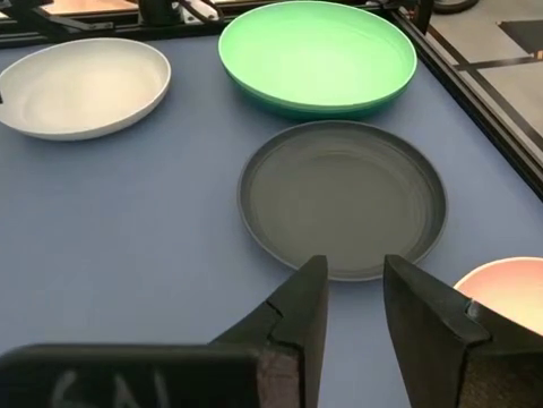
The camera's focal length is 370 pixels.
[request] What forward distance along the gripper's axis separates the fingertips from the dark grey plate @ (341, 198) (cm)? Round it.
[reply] 24 centimetres
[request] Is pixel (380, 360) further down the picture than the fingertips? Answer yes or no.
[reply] yes
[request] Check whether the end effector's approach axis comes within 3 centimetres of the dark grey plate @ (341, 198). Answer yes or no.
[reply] no
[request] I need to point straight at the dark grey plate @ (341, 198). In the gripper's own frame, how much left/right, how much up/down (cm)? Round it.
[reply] right 1 centimetre / down 6 centimetres
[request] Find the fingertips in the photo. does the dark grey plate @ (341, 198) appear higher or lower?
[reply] higher
